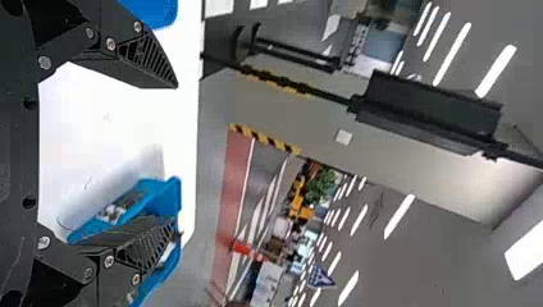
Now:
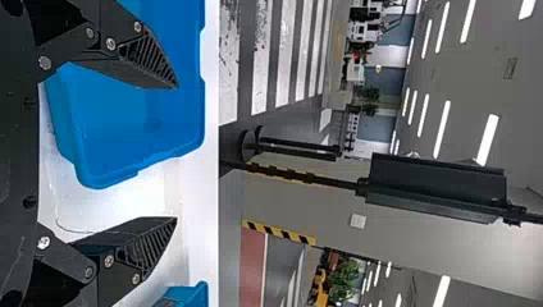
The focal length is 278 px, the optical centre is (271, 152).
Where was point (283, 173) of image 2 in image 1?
[277, 79]
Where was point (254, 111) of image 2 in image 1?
[253, 5]
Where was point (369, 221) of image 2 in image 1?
[354, 139]
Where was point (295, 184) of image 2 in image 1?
[287, 93]
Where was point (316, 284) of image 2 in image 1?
[295, 188]
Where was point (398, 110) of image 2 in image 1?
[411, 28]
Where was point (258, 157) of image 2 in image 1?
[252, 59]
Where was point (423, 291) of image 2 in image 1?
[388, 205]
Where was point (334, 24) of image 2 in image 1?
out of view
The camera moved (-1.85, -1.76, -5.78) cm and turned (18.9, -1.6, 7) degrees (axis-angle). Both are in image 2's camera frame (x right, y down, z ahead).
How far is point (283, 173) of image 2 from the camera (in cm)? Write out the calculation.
Same point in image 1: (277, 79)
Lens distortion: small
With the camera's turn undone = (277, 79) rotated by (-18.9, 1.6, -7) degrees = (281, 171)
Parallax in x = 281 - 283 = -2 px, too small to triangulate
Depth ≈ 182.7 cm
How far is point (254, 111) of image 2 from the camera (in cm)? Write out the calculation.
Same point in image 1: (253, 5)
Lens distortion: small
With the camera's turn undone = (253, 5) rotated by (-18.9, 1.6, -7) degrees = (252, 110)
Parallax in x = 252 - 254 = -2 px, too small to triangulate
Depth ≈ 286.2 cm
